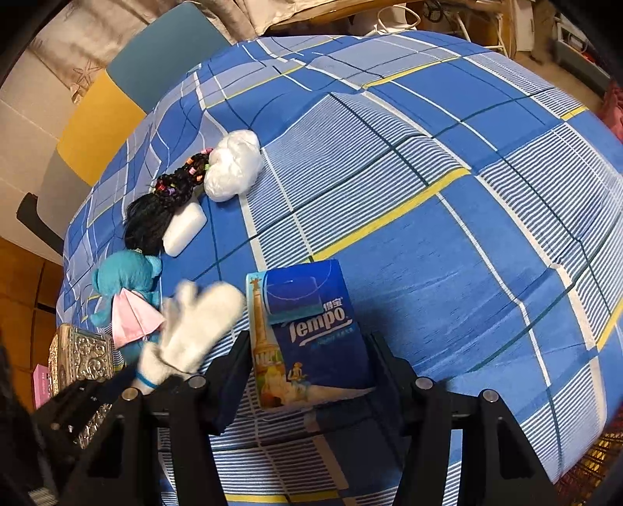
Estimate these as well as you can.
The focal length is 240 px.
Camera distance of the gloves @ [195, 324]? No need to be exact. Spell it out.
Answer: Sixteen centimetres.
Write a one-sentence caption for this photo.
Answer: A blue Menepo package, a white glove and several small items lie on a table covered with a blue checked cloth.
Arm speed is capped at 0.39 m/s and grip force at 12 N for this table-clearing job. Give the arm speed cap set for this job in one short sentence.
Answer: The arm speed is capped at 0.39 m/s.
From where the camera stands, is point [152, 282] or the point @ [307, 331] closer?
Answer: The point @ [307, 331].
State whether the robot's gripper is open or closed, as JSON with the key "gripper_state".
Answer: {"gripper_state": "open"}
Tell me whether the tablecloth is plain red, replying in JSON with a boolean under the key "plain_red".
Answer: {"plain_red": false}
